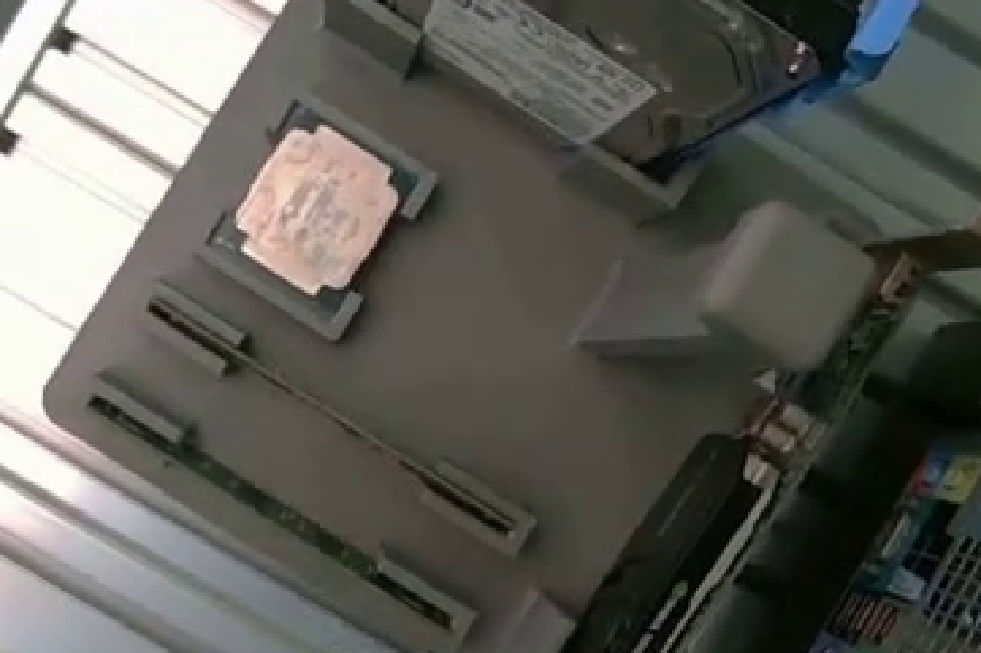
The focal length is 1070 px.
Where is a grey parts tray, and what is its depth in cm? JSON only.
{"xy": [440, 451], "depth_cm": 36.1}
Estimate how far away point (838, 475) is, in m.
0.370
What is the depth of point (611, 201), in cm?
35.4
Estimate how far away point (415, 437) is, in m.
0.361
